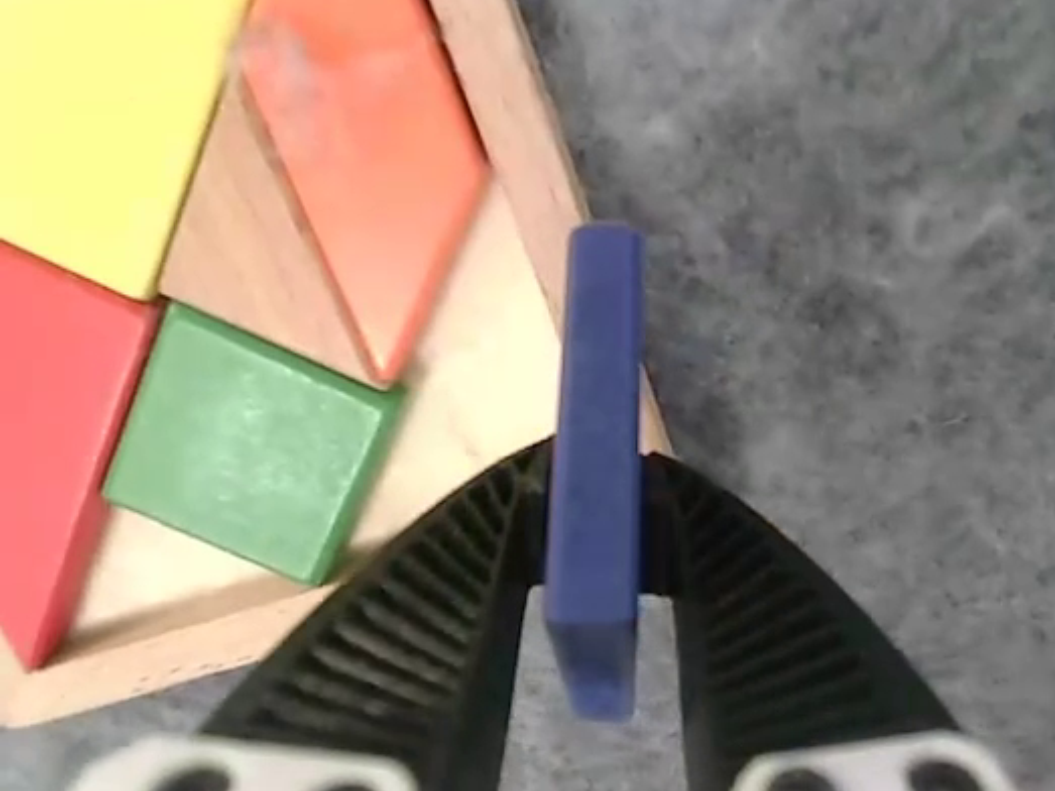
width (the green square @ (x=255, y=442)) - 4 centimetres.
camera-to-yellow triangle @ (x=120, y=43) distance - 13 centimetres.
